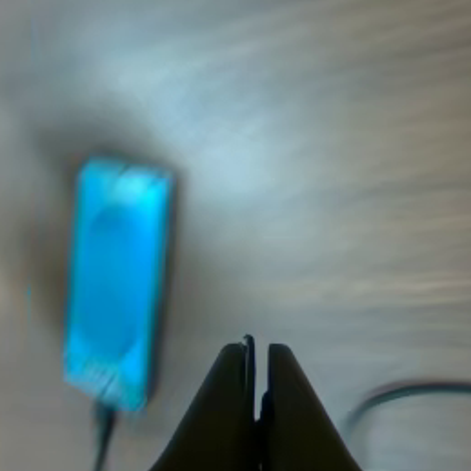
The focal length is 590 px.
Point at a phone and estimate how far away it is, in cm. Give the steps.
Location: (120, 239)
Edge pixels: (105, 403), (127, 162)
Span in pixels = √((127 - 105)² + (403 - 162)²) = 242 px
True span ≈ 15.0 cm
Depth = focal length × true span / span in pixels = 590 × 15.0 / 242 = 36.6 cm
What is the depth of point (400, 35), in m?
0.272
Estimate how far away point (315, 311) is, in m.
0.299
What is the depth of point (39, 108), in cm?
38.9
